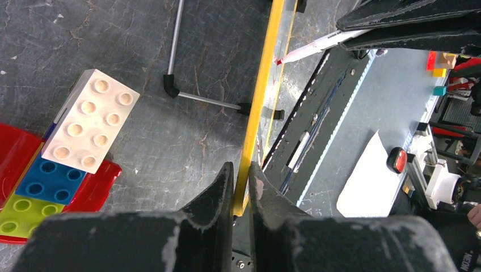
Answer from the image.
The photo places the white toy brick near column 97, row 107 at a depth of 15.9 cm.
Taken left-right from the claw, the blue brick near column 50, row 182 is located 13.0 cm to the left.
The z-distance from the camera to the green brick near column 25, row 211 is 16.8 cm.
Measured left/right from the fingertips, the white toy brick near column 97, row 107 sits 9.3 cm to the left.
The side of the gripper that the green brick near column 25, row 211 is on is the left.
